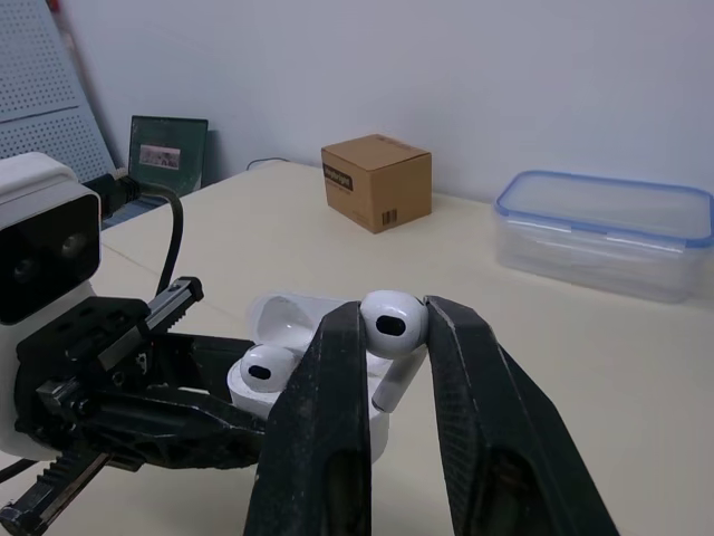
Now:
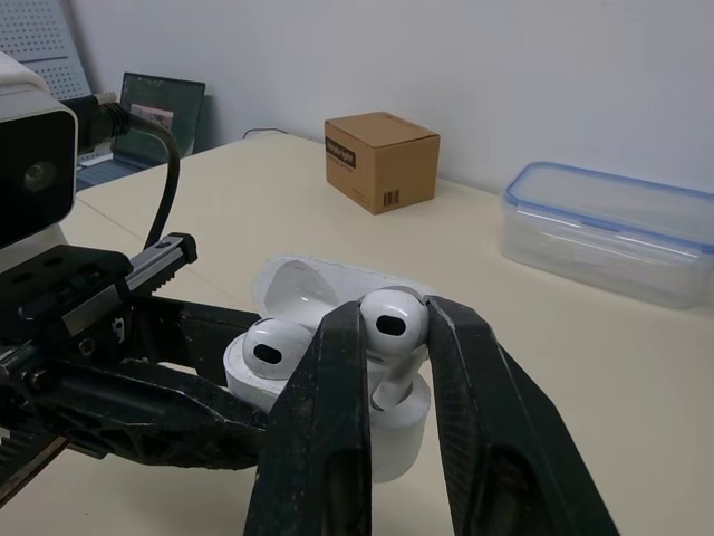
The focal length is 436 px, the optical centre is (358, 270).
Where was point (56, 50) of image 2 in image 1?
[68, 101]
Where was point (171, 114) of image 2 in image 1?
[178, 151]
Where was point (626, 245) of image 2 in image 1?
[615, 245]
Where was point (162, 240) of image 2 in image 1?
[172, 284]
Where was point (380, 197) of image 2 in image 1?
[379, 216]
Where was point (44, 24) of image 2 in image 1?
[56, 78]
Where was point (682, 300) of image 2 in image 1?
[675, 295]
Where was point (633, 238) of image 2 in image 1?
[620, 238]
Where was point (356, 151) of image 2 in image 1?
[352, 175]
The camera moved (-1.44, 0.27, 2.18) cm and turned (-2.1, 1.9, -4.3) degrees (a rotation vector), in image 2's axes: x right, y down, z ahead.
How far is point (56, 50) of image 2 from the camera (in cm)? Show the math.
Same point in image 1: (68, 101)
Lens distortion: small
With the camera's turn undone = (68, 101) rotated by (2.1, -1.9, 4.3) degrees = (56, 55)
Shift in y = 55 − 50 = 5 px, too small to triangulate
Estimated depth ≈ 110.8 cm
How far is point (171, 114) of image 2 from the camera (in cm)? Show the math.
Same point in image 1: (178, 151)
Lens distortion: small
With the camera's turn undone = (178, 151) rotated by (2.1, -1.9, 4.3) degrees = (169, 118)
Shift in y = 118 − 114 = 4 px, too small to triangulate
Estimated depth ≈ 97.5 cm
